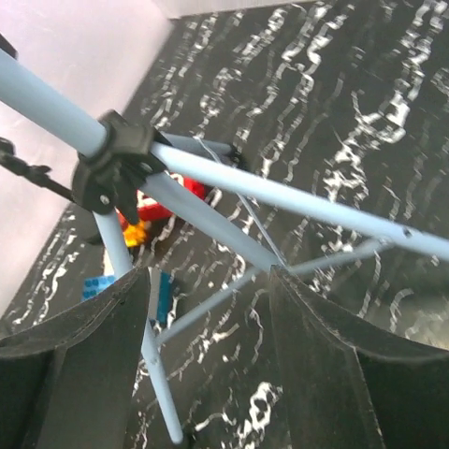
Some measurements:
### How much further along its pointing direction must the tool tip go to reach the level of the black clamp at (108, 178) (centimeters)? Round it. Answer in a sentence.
The approach-axis offset between the TCP and the black clamp at (108, 178) is 7 cm.

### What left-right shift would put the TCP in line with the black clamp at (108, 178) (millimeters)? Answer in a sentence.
The off-center distance of the black clamp at (108, 178) from the gripper centerline is 54 mm to the left.

